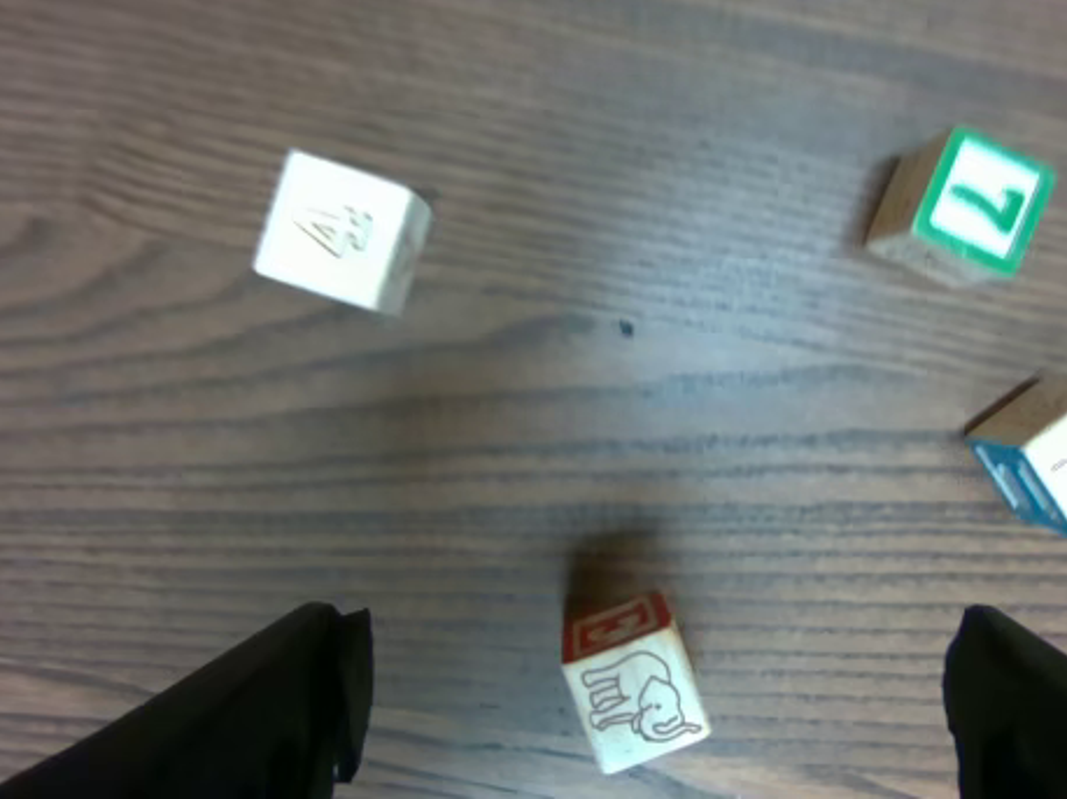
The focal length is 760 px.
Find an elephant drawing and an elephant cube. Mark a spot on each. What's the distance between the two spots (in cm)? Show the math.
Elephant drawing: at (653, 716), depth ≈ 18.6 cm
Elephant cube: at (625, 667), depth ≈ 18.5 cm
Gap in the image plane ≈ 1.4 cm
Depth gap = 18.6 − 18.5 = 0.1 cm
Distance = √(gap in the image plane² + depth gap²) = √(1.4² + 0.1²) = 1.4 cm
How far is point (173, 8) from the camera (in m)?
0.20
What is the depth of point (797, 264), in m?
0.22
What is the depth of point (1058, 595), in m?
0.23
